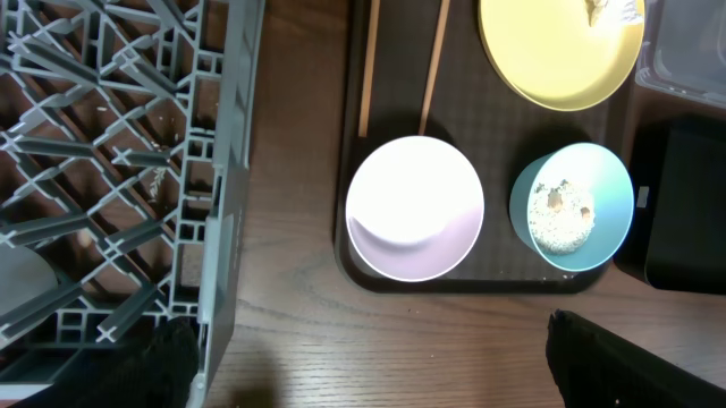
Where would the black tray at (503, 130) land, top or bottom, once the image is given a quarter-turn clockwise? Answer in JSON. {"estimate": "bottom"}
To slide the round yellow plate at (563, 60) toward the centre of the photo, which side of it should I push, left or right? Answer in JSON. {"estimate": "right"}
Which side edge, left or right, would the round yellow plate at (563, 60) leave the frame through if it took the longest horizontal path out? Answer in JSON. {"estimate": "left"}
